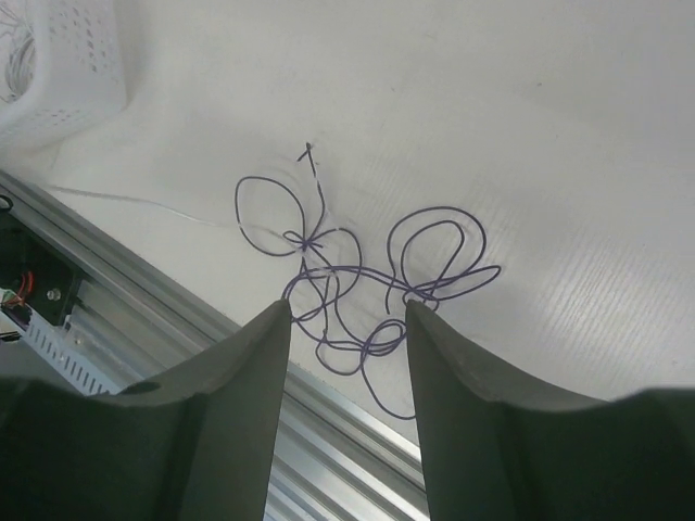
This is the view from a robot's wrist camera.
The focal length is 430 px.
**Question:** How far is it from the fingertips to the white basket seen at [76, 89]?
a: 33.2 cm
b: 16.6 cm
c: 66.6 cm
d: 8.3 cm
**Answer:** a

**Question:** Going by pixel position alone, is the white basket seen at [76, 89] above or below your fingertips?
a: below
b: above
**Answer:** b

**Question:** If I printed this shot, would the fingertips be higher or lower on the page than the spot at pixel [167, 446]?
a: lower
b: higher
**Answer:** b

